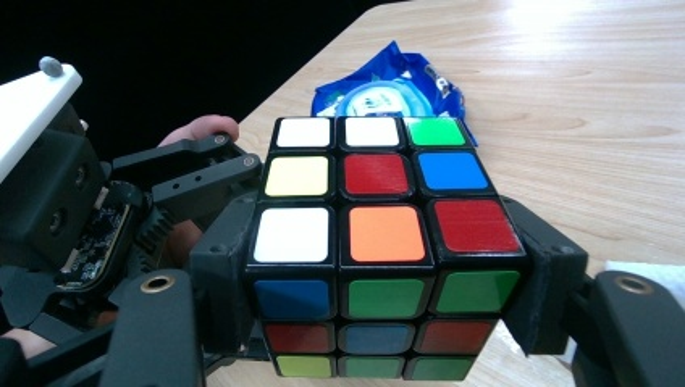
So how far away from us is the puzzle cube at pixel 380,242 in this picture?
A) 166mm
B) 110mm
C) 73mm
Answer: C
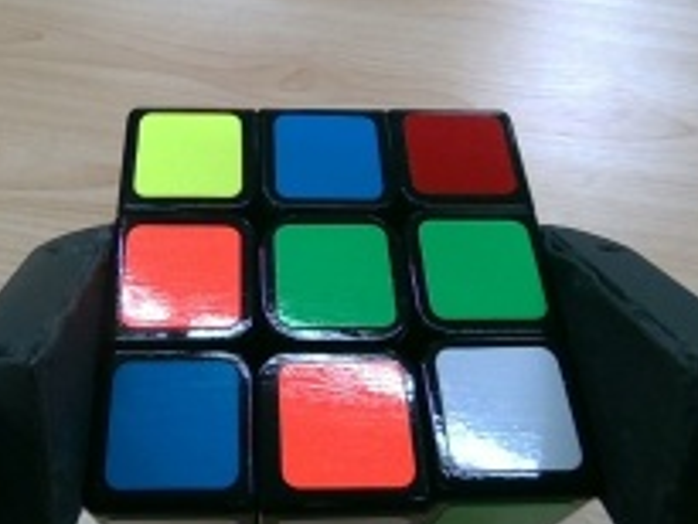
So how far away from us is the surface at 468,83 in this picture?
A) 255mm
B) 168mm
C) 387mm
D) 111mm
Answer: A
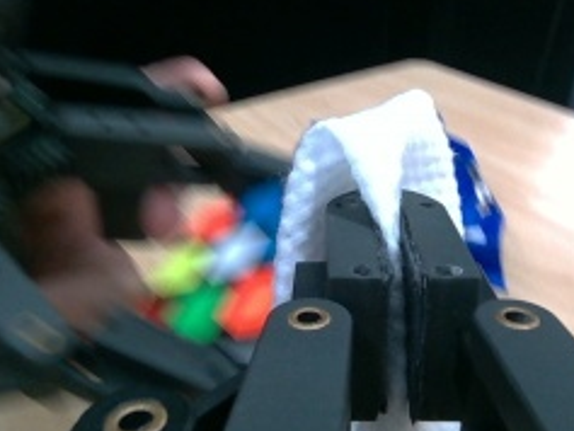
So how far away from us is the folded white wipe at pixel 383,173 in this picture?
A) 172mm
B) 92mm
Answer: B
